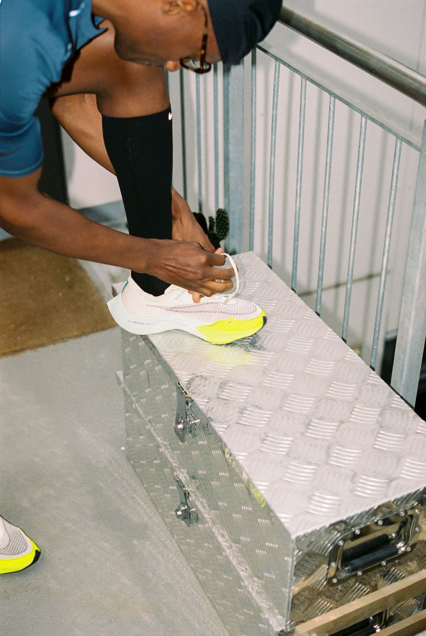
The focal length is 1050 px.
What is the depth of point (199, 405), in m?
1.811
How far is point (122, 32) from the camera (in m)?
1.570
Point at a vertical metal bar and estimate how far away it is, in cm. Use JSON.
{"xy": [385, 250], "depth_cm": 190.1}
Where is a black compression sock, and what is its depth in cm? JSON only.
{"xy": [144, 178], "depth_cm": 187.8}
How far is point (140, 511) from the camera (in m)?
2.172
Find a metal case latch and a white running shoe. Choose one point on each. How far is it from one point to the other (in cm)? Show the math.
Metal case latch: pixel (184, 414), depth ~ 185.8 cm
White running shoe: pixel (186, 312), depth ~ 195.4 cm
Gap in the image plane ~ 18.1 cm
Depth gap = 195.4 - 185.8 = 9.6 cm
Distance = sqrt(gap in the image plane**2 + depth gap**2) = sqrt(18.1**2 + 9.6**2) = 20.5 cm
